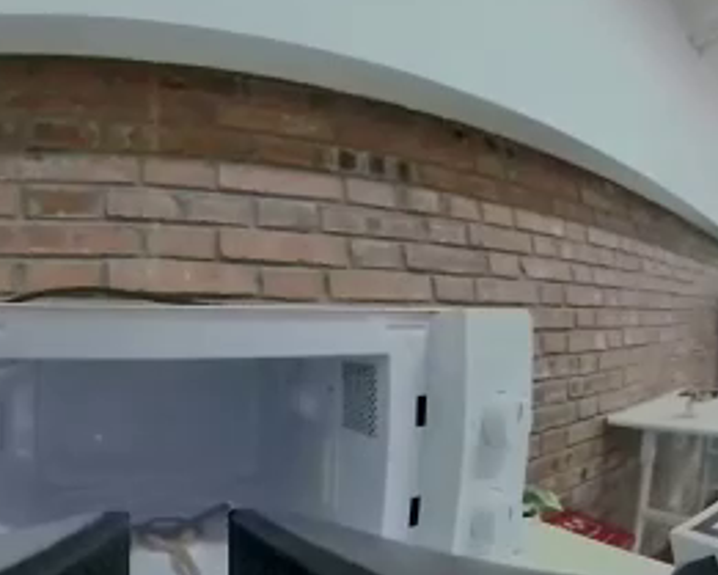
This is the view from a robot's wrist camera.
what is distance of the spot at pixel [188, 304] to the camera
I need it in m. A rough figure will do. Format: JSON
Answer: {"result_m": 0.58}
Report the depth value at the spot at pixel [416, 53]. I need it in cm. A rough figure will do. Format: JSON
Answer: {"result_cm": 72}
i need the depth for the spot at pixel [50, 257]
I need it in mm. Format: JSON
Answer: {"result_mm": 466}
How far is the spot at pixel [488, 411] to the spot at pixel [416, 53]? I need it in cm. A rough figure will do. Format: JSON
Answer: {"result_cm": 63}
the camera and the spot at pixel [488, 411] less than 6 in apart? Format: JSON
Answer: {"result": false}
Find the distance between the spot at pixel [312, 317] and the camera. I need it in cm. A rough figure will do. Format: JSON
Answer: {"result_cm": 28}
